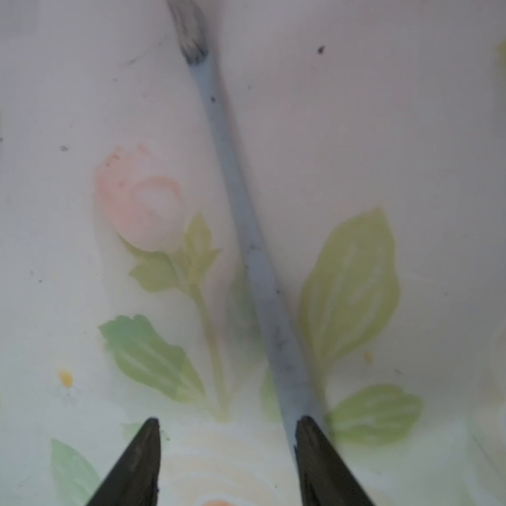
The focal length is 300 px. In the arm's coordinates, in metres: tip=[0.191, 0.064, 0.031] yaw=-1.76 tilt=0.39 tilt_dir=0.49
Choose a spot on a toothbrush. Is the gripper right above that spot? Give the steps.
Toothbrush: pixel (284, 343)
Going straight down, the gripper lands at: (246, 381)
Gap right in the picture ≈ 0.015 m
Gap up in the picture ≈ 0.017 m
Picture right, in the arm's axes = (cos(yaw), sin(yaw)) = (cos(-1.76), sin(-1.76)) = (-0.188, -0.982)
Picture up, in the arm's axes = (-sin(yaw), cos(yaw)) = (0.982, -0.188)
Move = gap right * picture right + gap up * picture up = 0.015 * (-0.188, -0.982) + 0.017 * (0.982, -0.188) = (0.014, -0.018) m
Target = tip + move = (0.191, 0.064) + (0.014, -0.018) = (0.205, 0.046) m
Distance to move = sqrt(0.014^2 + (-0.018)^2) = 0.023 m
Lined up (within 0.02 m)? 0.023 >= 0.02, so no
